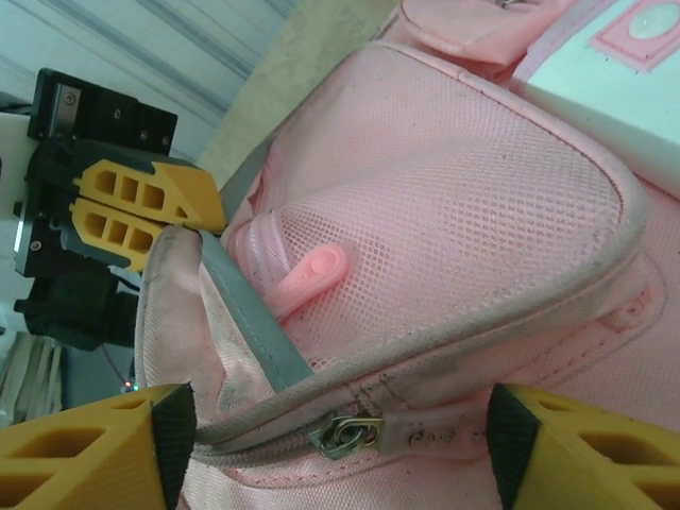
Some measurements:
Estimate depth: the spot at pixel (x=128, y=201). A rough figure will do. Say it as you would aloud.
seven inches

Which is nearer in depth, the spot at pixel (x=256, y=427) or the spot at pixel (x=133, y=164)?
the spot at pixel (x=256, y=427)

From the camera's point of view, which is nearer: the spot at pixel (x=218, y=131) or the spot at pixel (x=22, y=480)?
the spot at pixel (x=22, y=480)

